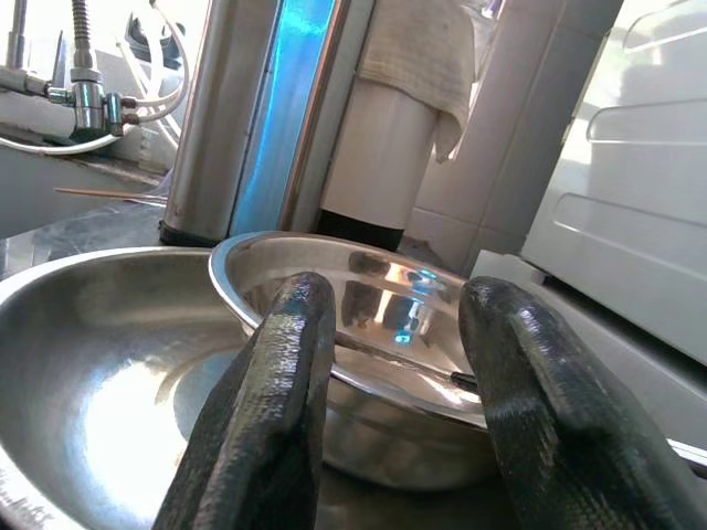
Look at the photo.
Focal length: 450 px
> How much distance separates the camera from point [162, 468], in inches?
4.9
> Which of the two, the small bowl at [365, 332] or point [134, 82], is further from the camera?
point [134, 82]
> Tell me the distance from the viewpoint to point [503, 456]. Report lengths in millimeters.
78
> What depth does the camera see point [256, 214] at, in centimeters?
30.5
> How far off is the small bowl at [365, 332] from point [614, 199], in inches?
11.9
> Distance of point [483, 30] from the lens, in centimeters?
47.5
